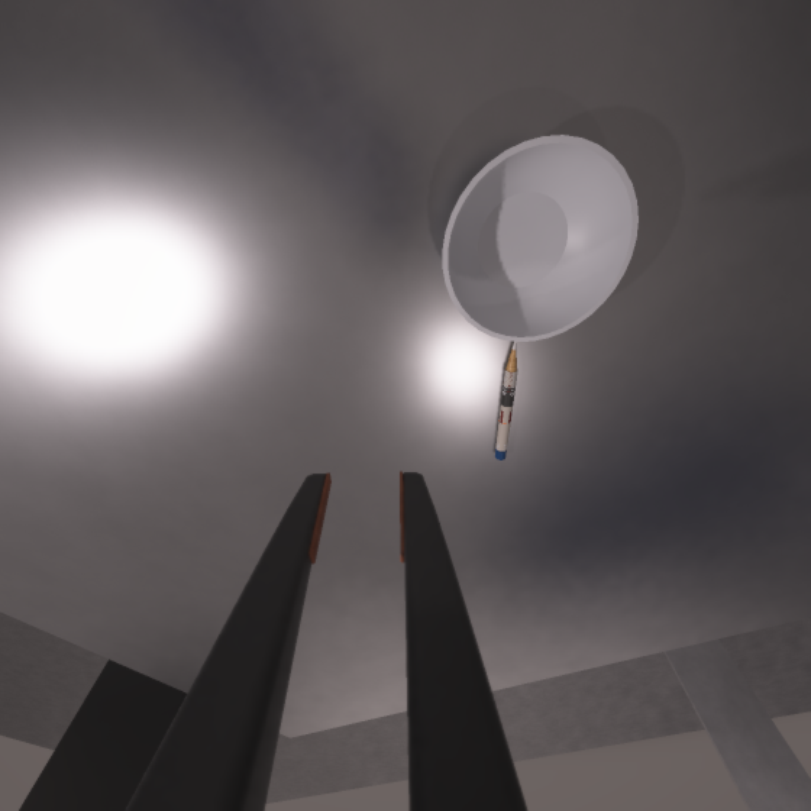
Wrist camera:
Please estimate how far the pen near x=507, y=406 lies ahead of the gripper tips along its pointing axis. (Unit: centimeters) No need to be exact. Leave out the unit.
16

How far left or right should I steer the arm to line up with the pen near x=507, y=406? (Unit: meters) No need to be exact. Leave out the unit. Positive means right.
0.09

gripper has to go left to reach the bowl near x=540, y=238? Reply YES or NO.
NO.

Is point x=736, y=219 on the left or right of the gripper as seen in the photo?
right

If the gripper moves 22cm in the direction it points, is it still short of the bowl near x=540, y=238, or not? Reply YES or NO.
NO.

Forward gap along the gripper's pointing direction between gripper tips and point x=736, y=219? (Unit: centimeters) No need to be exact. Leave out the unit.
16

